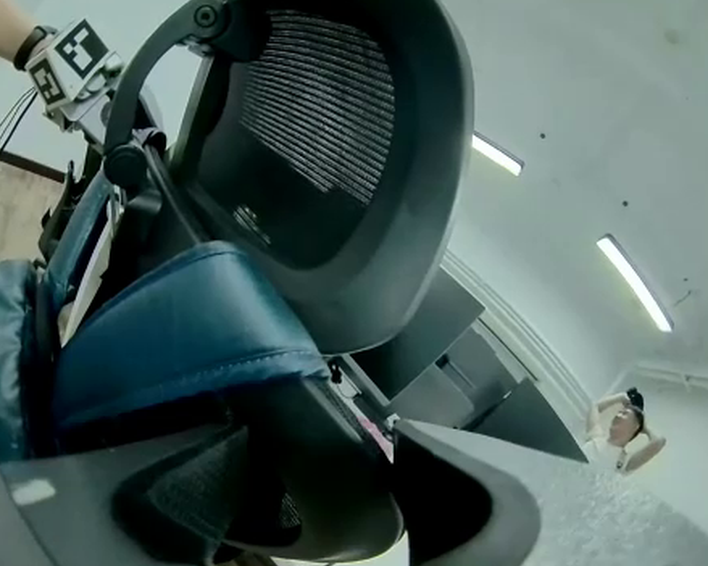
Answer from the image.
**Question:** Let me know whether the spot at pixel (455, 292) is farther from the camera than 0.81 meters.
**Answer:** No.

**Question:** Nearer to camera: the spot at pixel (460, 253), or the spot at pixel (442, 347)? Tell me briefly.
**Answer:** the spot at pixel (442, 347)

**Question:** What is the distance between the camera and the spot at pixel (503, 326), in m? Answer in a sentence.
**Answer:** The camera is 2.94 meters from the spot at pixel (503, 326).

